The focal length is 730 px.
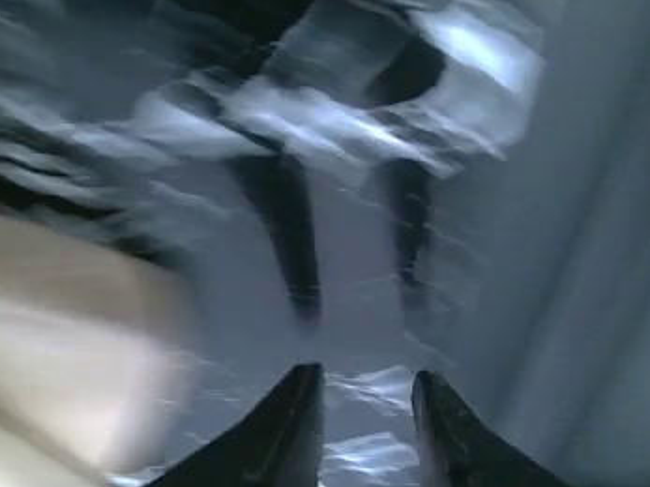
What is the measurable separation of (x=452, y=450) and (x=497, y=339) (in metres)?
0.065

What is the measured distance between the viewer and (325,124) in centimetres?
11.2

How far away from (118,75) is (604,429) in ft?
0.512

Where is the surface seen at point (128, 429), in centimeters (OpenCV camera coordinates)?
(-4.8, 4.6, 18.1)

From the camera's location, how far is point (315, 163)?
0.386ft

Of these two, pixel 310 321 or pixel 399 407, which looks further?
pixel 399 407

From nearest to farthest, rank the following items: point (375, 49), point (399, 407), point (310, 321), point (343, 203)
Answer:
point (375, 49), point (343, 203), point (310, 321), point (399, 407)

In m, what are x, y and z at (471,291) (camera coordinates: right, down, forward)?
(0.030, 0.010, 0.145)

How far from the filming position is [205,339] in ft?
0.500

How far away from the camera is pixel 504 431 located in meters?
0.194

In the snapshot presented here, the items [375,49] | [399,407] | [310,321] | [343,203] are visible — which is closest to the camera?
[375,49]

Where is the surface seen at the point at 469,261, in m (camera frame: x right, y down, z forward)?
(0.028, 0.003, 0.138)

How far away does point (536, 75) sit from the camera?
107mm

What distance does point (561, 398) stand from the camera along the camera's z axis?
0.588ft

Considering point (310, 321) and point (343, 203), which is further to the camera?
point (310, 321)

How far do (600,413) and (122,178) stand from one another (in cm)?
13.6

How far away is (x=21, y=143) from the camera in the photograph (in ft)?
0.367

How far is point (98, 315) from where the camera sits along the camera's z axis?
14.4cm

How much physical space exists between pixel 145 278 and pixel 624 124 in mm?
87

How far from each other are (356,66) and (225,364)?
80 mm

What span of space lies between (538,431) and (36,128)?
5.79 inches

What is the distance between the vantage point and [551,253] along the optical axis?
0.138m
